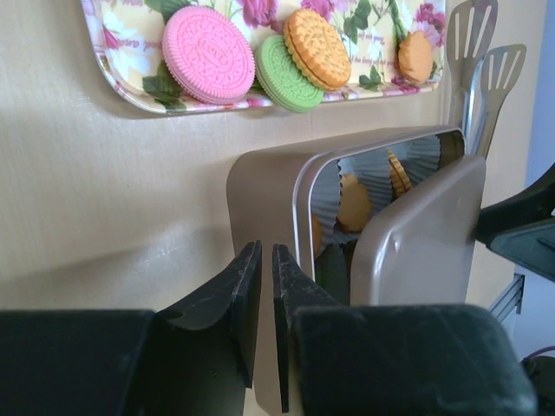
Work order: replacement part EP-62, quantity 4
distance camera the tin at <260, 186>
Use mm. 170 millimetres
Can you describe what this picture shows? A black gripper is in front of an open metal tin with cookies inside, while another black gripper is by its lid and more cookies sit on a flowered tray behind it.
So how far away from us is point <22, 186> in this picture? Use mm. 126 millimetres
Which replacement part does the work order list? The work order lists part EP-62.
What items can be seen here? Cookies, a floral tray, an open tin, slotted utensils, black grippers
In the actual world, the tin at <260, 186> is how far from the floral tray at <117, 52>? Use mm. 84 millimetres
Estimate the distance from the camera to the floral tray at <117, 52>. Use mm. 139 millimetres
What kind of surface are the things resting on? They are resting on a plain, light beige surface.
